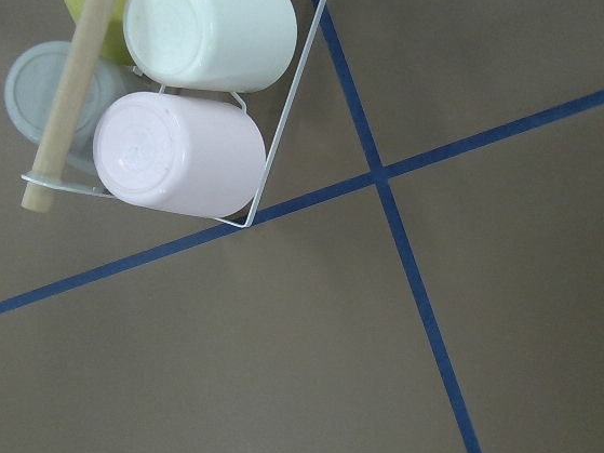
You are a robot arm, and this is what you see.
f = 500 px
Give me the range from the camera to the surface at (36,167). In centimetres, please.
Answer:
24.7 centimetres.
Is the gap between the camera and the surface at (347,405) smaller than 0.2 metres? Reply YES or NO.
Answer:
NO.
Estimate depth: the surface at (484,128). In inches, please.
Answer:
14.9 inches.
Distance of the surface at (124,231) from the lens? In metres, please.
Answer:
0.426 metres.
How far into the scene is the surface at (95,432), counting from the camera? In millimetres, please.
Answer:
431 millimetres.
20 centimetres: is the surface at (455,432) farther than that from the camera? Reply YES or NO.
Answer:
YES.
